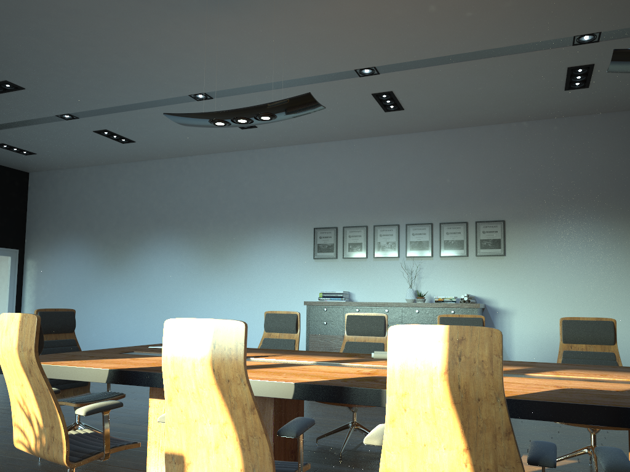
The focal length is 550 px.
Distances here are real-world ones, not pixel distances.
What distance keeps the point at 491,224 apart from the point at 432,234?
0.81m

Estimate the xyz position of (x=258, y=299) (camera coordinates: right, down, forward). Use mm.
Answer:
(-897, 613, 8682)

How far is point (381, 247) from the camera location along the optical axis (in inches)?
314

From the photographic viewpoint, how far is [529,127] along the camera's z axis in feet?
24.2

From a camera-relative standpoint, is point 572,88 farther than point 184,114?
Yes

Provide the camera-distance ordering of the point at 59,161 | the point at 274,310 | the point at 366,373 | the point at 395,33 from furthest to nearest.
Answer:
the point at 59,161 → the point at 274,310 → the point at 395,33 → the point at 366,373

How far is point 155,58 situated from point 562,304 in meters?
5.71

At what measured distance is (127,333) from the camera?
960 cm

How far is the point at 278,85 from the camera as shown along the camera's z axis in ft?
20.7

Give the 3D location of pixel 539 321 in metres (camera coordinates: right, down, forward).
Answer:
(2.93, 0.79, 7.13)

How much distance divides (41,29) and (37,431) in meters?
3.99

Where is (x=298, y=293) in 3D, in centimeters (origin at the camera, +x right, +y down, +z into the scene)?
(-25, 50, 843)

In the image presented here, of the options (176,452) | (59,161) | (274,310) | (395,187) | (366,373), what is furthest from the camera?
(59,161)

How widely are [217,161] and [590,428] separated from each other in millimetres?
7118

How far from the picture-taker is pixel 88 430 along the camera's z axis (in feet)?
10.5

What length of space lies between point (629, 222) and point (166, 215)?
23.1 feet

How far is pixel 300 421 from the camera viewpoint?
237cm

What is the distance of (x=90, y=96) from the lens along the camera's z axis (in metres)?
6.73

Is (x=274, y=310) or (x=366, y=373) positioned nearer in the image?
(x=366, y=373)

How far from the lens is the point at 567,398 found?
236cm

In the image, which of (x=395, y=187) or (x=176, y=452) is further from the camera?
(x=395, y=187)

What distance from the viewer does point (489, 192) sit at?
7495 millimetres
